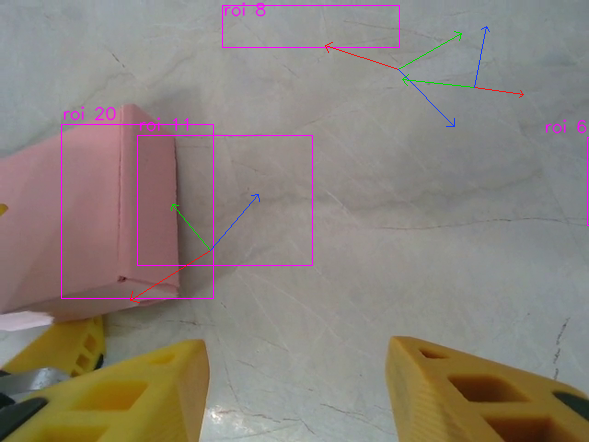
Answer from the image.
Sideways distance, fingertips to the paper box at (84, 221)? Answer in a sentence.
I'd say 11.3 cm left.

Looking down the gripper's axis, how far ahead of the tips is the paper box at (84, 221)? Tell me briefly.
The paper box at (84, 221): 10.5 cm.

